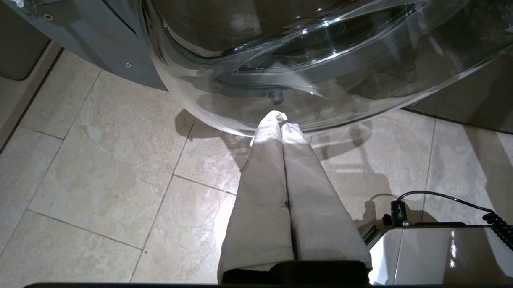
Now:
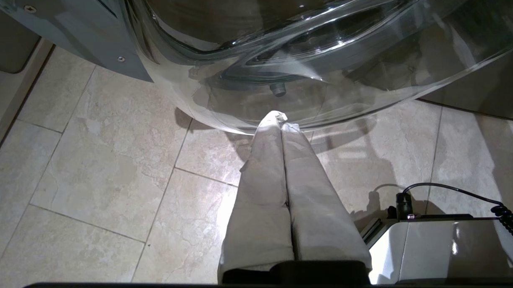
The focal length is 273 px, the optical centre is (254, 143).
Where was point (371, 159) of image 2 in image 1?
[366, 169]
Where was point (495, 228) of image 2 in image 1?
[486, 235]
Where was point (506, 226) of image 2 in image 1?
[497, 234]
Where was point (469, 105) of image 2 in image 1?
[461, 117]
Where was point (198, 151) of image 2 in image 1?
[196, 159]
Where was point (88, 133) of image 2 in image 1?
[89, 140]
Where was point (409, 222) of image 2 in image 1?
[403, 229]
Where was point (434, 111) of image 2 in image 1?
[428, 123]
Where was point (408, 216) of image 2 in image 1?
[403, 223]
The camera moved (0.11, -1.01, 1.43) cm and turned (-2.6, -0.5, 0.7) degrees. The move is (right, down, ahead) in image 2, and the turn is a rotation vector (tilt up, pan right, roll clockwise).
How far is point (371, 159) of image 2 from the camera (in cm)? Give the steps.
Same point in image 1: (366, 169)
Lens distortion: small
With the camera's turn undone = (366, 169) rotated by (2.6, 0.5, -0.7) degrees = (369, 155)
Disparity in y = 155 - 159 = -4 px, too small to triangulate
Estimated depth ≈ 73.9 cm
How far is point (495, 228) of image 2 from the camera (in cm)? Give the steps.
Same point in image 1: (486, 235)
Lens distortion: small
With the camera's turn undone = (486, 235) rotated by (2.6, 0.5, -0.7) degrees = (488, 219)
Disparity in y = 219 - 228 = -9 px, too small to triangulate
Estimated depth ≈ 46.4 cm
